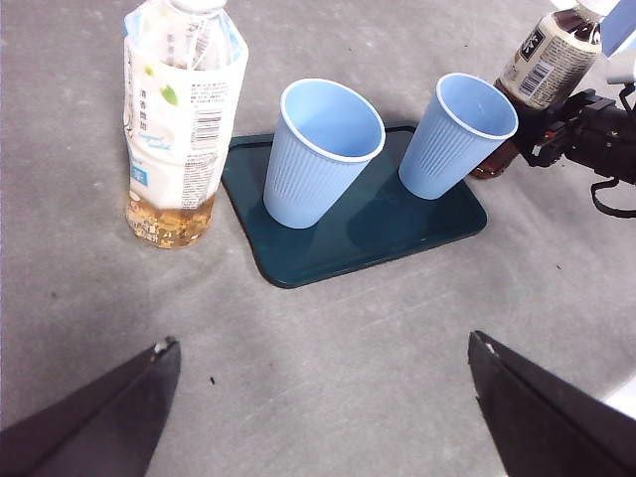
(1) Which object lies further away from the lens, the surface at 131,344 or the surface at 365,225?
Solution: Comparing how far the surface at 131,344 and the surface at 365,225 are from the camera, the farther is the surface at 365,225.
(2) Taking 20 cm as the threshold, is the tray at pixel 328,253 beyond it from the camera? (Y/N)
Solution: Y
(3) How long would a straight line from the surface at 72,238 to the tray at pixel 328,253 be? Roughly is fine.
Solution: The Euclidean distance from the surface at 72,238 to the tray at pixel 328,253 measures 20 cm.
